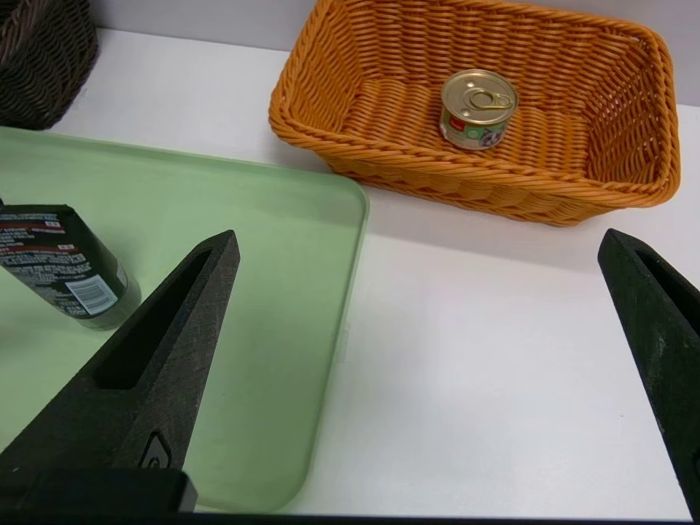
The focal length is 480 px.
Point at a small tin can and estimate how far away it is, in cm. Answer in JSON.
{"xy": [478, 109], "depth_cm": 40.6}
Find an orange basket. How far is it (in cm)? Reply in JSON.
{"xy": [657, 154], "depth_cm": 34.0}
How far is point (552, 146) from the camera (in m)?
0.431
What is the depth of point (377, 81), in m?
0.472
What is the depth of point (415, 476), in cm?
30.7
